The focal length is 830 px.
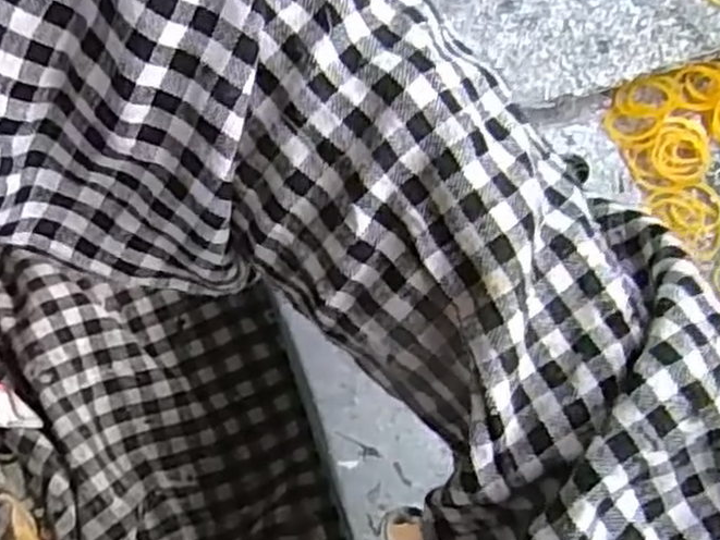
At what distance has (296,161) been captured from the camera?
190mm

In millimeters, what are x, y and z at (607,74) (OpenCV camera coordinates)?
(131, -103, 432)

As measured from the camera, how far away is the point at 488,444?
183 millimetres

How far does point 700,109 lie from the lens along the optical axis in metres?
0.432

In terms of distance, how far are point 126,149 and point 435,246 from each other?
2.99 inches

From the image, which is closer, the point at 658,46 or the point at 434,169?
the point at 434,169

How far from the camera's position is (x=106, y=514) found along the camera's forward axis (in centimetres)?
39.1

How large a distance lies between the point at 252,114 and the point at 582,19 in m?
0.308

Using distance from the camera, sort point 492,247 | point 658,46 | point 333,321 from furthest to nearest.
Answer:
point 658,46 > point 333,321 > point 492,247

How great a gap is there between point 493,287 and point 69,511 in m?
0.285

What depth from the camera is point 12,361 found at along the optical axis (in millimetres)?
417

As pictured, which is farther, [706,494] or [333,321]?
[333,321]

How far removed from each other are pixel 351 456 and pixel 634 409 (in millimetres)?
201

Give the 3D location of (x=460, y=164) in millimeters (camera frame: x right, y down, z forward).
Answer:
(22, -23, 183)

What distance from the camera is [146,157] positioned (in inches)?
7.80

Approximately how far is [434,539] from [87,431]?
244mm

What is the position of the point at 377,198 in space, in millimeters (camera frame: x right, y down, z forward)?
(4, -16, 188)

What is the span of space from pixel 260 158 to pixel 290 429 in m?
0.288

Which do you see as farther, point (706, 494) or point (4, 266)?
point (4, 266)

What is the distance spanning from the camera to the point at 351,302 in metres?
0.203

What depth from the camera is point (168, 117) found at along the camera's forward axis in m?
0.190

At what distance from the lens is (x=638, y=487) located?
180 millimetres

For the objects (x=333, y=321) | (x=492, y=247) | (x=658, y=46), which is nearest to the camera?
(x=492, y=247)
